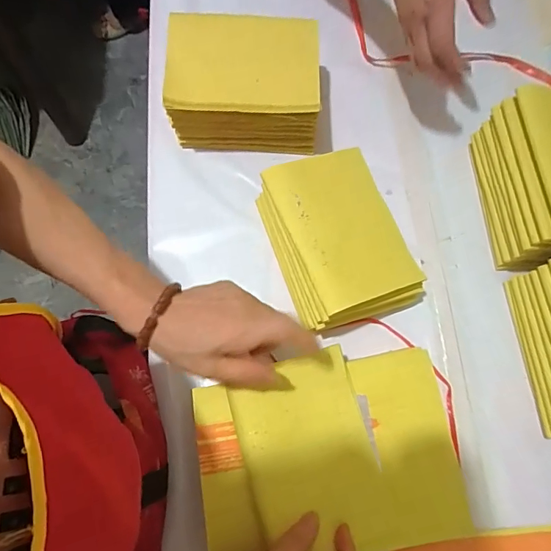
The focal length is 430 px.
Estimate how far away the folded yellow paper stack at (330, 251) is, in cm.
44.4
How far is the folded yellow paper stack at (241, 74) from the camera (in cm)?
48.5
